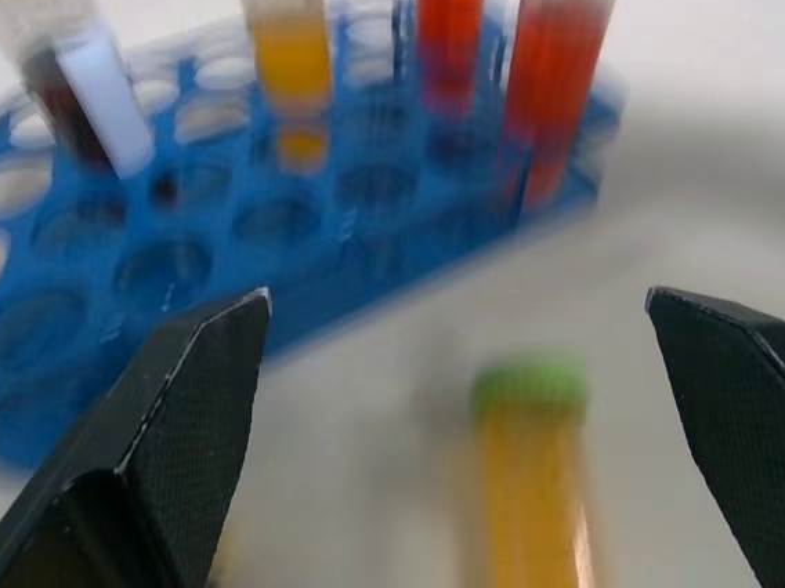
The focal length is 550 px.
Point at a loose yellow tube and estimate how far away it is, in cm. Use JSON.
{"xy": [532, 479], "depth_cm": 14.2}
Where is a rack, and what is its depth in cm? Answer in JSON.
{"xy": [93, 326], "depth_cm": 14.9}
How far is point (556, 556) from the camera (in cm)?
13.3
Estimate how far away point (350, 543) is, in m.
0.149
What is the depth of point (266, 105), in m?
0.209
